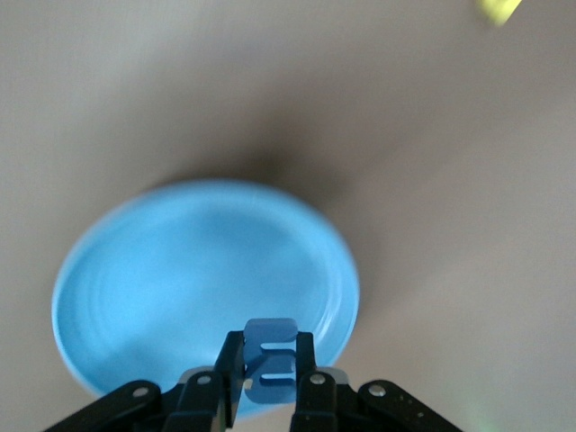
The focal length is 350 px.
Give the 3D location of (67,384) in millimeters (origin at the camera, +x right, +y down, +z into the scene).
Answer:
(-168, 124, 260)

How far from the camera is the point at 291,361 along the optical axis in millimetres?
144

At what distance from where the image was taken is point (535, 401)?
1.313ft

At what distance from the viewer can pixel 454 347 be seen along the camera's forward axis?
33.1 centimetres

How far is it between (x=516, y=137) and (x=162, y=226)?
0.818 feet

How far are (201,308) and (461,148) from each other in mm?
214

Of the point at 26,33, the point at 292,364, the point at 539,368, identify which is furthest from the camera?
the point at 539,368

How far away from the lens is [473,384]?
0.363 meters

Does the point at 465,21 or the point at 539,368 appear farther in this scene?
the point at 539,368

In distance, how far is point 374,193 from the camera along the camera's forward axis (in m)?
0.243

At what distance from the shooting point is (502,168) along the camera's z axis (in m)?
0.255

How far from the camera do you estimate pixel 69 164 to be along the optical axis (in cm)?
19.5

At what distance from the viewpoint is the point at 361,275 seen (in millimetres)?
271

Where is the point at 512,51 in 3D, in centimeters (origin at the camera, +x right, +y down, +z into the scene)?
(14.1, -10.7, 21.9)

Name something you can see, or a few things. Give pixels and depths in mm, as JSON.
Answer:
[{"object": "blue plate", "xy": [181, 271], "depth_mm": 232}]

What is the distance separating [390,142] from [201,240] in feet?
0.454

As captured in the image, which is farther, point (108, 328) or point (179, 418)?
point (108, 328)

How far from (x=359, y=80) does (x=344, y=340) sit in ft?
0.593
